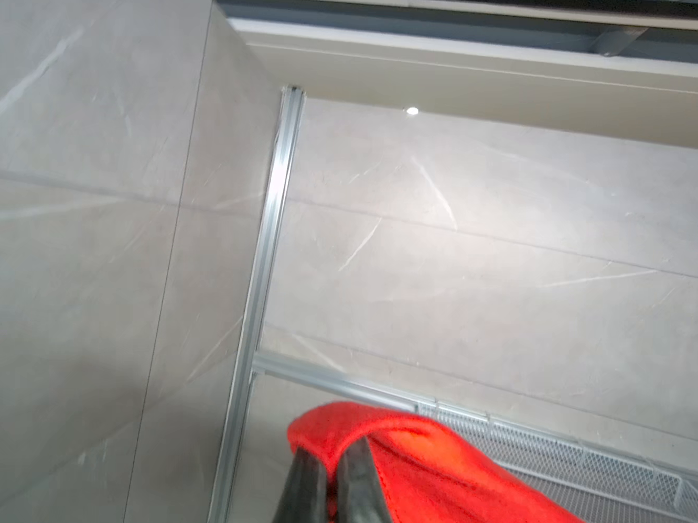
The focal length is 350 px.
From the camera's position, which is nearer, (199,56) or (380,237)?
(199,56)

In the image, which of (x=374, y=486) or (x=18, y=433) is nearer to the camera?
(x=374, y=486)

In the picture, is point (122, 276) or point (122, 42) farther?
point (122, 276)

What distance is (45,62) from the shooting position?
0.246 m

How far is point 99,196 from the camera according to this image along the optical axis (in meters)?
0.318

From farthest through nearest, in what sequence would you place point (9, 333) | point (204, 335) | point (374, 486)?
point (204, 335) → point (9, 333) → point (374, 486)

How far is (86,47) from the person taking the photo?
0.902ft

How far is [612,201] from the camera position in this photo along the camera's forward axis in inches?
25.07

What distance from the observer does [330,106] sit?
0.699 m

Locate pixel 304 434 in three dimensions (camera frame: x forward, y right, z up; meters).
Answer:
(0.091, -0.011, -0.040)

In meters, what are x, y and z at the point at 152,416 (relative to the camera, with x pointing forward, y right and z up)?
(0.469, -0.261, -0.191)

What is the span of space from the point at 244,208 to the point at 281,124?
0.611 ft

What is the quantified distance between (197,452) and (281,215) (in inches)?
16.89

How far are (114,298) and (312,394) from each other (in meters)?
0.456

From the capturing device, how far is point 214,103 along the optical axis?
1.535ft

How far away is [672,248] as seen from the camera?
629 millimetres

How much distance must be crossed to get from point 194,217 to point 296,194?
0.274m

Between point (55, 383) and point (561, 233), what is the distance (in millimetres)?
745

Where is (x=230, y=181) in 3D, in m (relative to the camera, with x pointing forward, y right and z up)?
(0.548, -0.190, 0.121)

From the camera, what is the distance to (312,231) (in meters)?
0.714

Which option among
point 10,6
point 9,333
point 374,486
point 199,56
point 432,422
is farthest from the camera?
point 199,56

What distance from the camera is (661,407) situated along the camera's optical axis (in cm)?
65.0

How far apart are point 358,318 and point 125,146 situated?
0.493 meters
